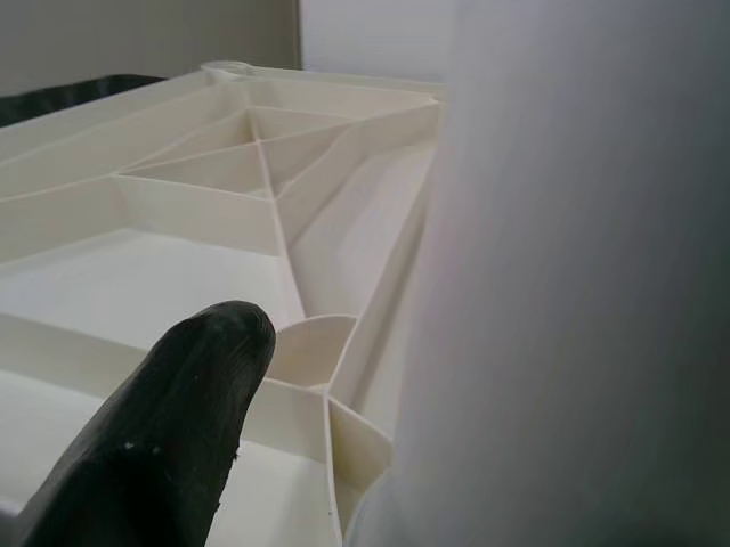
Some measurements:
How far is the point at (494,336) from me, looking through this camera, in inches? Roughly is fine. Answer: 3in
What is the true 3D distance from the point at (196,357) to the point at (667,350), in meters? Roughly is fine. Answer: 0.06m
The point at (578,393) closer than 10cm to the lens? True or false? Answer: True
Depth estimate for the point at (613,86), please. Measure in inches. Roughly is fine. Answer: 4in
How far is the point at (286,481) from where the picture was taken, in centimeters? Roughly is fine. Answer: 11cm
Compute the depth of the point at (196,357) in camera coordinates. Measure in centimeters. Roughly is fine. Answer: 7cm
